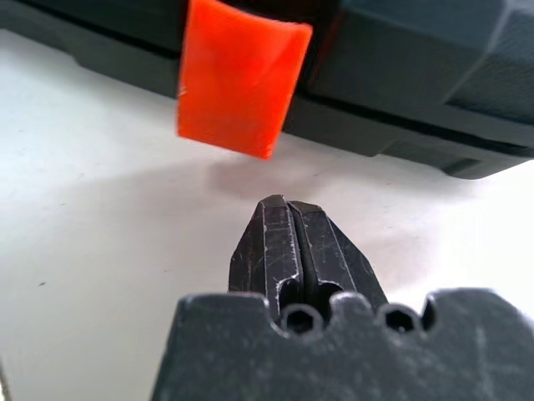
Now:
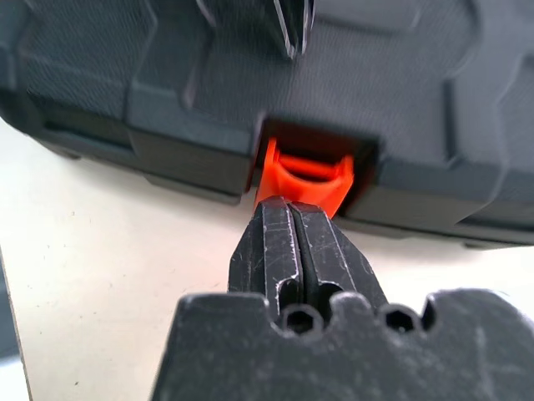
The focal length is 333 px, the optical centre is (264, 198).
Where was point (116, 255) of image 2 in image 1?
[35, 162]
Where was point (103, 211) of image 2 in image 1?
[21, 113]
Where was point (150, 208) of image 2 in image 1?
[83, 113]
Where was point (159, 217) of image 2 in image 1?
[94, 123]
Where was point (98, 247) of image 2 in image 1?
[12, 153]
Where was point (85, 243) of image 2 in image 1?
out of view
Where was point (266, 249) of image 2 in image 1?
on the gripper
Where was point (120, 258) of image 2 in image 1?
[40, 166]
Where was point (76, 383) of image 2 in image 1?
out of view
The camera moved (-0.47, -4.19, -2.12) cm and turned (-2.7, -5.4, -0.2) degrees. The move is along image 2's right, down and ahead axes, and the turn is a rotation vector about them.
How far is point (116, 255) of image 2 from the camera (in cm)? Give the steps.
Match in image 1: (35, 162)
Lens distortion: small
Corrected for the turn = (35, 162) rotated by (2.7, 5.4, 0.2) degrees = (77, 148)
Parallax in y = 148 − 255 = -107 px
Pixels from centre = 148 − 198 = -50 px
Depth = (focal length × move down − pixels from centre × move ahead) / parallax = (333 × (-4.19) − (-50) × (-2.12)) / (-107) = (-1395.27 − 106) / (-107) = -1501.27 / (-107) = 14.0 cm
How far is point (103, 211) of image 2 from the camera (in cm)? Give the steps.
Match in image 1: (21, 113)
Lens distortion: small
Corrected for the turn = (21, 113) rotated by (2.7, 5.4, 0.2) degrees = (64, 101)
Parallax in y = 101 − 211 = -110 px
Pixels from centre = 101 − 198 = -97 px
Depth = (focal length × move down − pixels from centre × move ahead) / parallax = (333 × (-4.19) − (-97) × (-2.12)) / (-110) = (-1395.27 − 205.64) / (-110) = -1600.91 / (-110) = 14.6 cm
